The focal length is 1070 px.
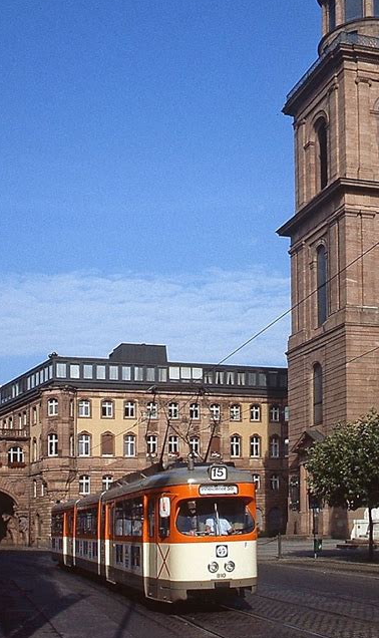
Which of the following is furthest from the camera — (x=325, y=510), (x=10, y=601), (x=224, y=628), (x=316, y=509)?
(x=325, y=510)

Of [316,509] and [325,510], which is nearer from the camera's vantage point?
[316,509]

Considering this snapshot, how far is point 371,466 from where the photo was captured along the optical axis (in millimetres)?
40730

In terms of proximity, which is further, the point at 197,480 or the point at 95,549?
the point at 95,549

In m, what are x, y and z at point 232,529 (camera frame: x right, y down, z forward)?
(0.83, 4.10, 20.95)

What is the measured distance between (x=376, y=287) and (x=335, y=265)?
324 centimetres

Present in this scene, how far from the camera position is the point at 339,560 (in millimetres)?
43948

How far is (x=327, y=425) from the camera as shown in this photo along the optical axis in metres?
71.8

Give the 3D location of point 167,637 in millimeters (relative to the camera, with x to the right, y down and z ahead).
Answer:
(-349, 5154, 17414)

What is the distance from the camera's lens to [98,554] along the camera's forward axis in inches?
1193

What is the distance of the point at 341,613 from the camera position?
808 inches

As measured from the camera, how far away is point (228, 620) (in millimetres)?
19675

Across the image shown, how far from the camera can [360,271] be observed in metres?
71.1

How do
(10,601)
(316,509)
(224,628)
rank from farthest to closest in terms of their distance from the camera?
(316,509) → (10,601) → (224,628)

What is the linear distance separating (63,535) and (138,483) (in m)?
18.0

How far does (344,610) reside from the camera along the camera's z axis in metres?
21.2

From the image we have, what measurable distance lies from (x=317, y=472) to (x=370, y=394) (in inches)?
1016

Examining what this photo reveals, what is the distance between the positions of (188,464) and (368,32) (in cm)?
6311

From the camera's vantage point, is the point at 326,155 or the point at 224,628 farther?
the point at 326,155

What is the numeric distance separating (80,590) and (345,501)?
16.1 m

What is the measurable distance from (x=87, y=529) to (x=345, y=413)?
37952 mm

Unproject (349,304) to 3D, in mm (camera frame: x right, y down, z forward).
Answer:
(10518, -956, 70336)

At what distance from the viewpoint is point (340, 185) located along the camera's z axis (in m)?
71.4
